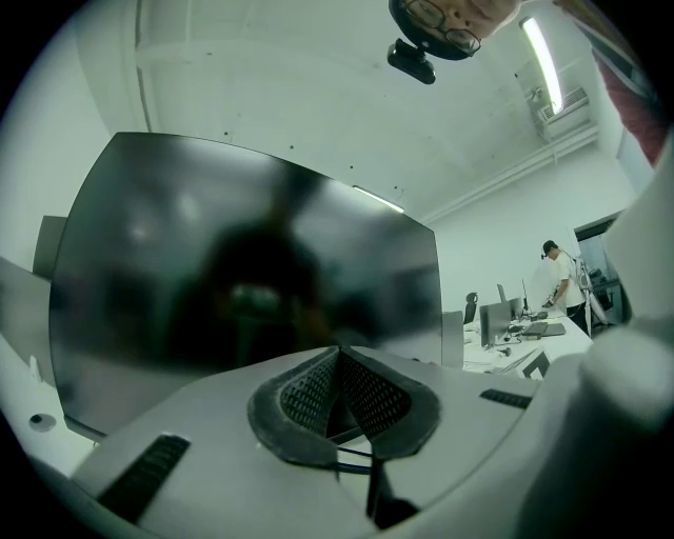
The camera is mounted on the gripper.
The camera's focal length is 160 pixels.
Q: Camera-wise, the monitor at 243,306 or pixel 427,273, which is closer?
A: The monitor at 243,306
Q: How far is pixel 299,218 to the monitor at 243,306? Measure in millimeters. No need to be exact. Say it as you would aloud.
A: One hundred sixteen millimetres
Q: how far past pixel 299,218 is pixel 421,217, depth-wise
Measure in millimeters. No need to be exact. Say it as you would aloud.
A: Two thousand nine hundred thirty-three millimetres
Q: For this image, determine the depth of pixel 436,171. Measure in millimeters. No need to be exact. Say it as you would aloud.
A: Two thousand three hundred sixty-nine millimetres
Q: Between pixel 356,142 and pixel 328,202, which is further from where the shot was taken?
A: Pixel 356,142
